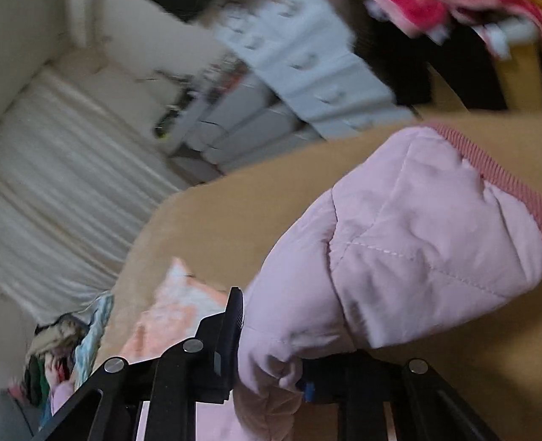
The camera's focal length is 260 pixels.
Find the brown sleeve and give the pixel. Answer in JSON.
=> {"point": null}
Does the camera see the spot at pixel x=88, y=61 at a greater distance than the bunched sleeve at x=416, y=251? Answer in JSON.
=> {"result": true}
